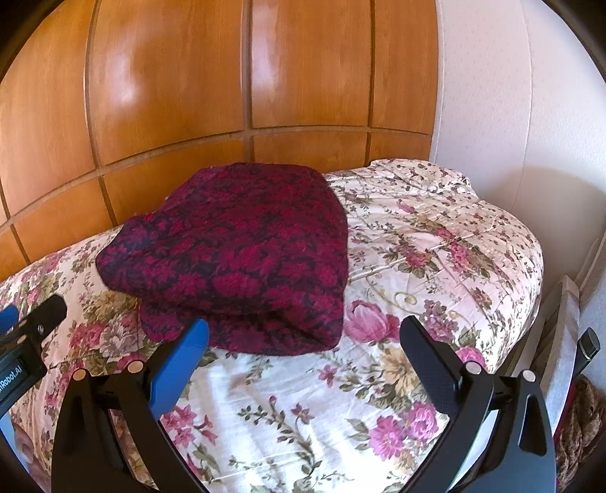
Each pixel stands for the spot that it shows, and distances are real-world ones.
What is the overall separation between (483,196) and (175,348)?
1003 mm

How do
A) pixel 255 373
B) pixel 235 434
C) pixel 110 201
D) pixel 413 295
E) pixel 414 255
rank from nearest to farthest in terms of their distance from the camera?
pixel 235 434 < pixel 255 373 < pixel 413 295 < pixel 414 255 < pixel 110 201

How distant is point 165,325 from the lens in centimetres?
17.1

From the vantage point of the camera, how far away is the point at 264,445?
0.421ft

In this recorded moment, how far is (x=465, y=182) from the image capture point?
2.039 ft

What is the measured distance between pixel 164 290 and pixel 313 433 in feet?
0.501

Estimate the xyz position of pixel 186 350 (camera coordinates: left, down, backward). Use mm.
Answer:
(49, 40, -81)

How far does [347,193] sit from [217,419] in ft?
1.642

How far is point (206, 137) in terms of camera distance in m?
0.461

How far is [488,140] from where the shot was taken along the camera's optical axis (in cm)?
58.4

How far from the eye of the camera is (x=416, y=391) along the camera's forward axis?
0.165 metres

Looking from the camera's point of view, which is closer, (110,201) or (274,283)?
(274,283)

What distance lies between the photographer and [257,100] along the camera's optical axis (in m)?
0.461

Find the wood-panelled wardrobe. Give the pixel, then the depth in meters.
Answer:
(211,83), 0.389 meters

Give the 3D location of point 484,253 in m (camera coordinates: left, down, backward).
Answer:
(-0.341, 0.000, -0.342)

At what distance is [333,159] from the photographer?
25.73 inches

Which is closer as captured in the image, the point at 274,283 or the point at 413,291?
the point at 274,283

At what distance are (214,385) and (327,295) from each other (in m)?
0.128

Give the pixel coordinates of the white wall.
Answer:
(511, 114)
